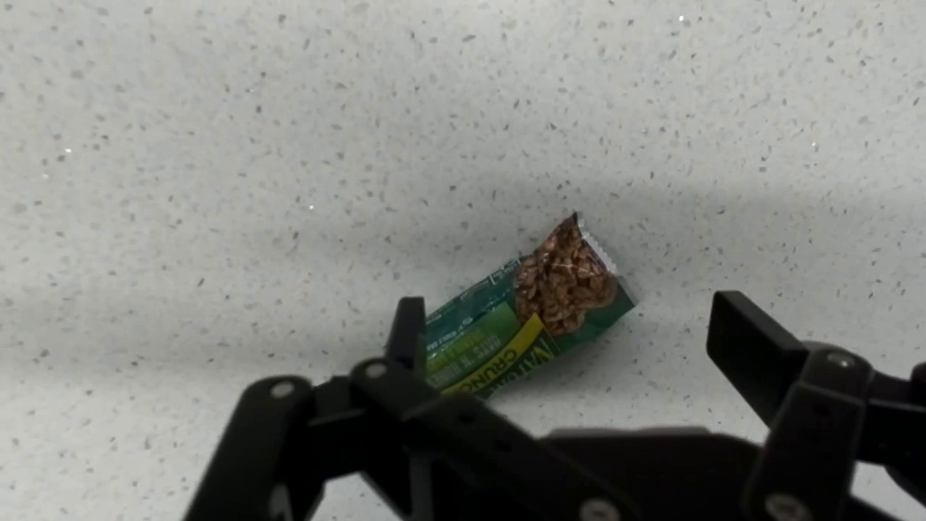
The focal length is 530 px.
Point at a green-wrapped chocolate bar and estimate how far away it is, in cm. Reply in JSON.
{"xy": [548, 302], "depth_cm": 20.1}
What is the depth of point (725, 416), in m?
0.258
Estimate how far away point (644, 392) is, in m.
0.247
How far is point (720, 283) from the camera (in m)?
0.235
